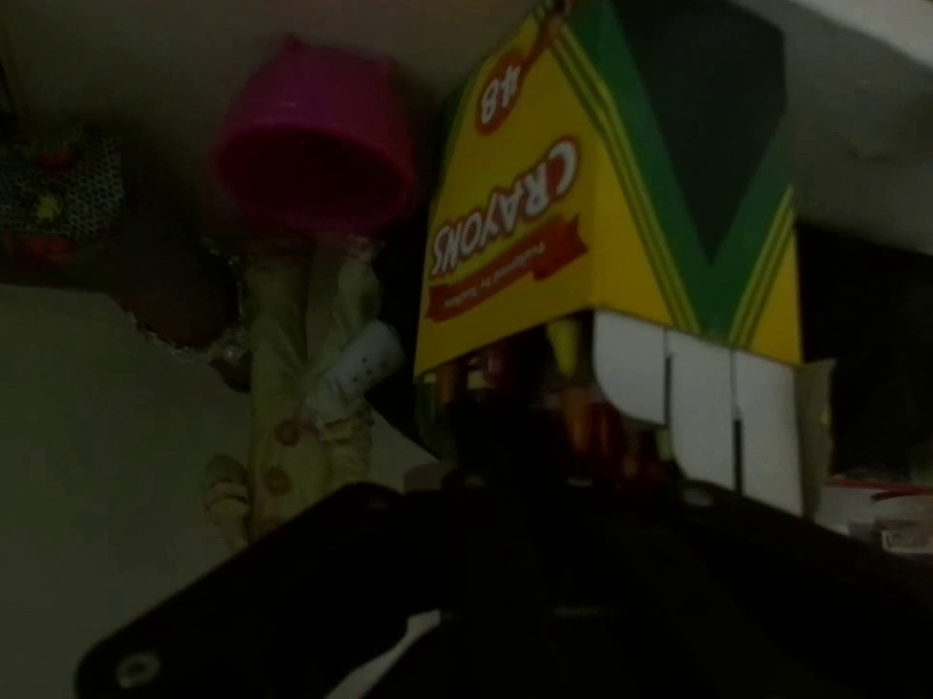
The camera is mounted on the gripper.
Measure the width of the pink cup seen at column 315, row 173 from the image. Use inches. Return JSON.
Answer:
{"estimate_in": 2.0}
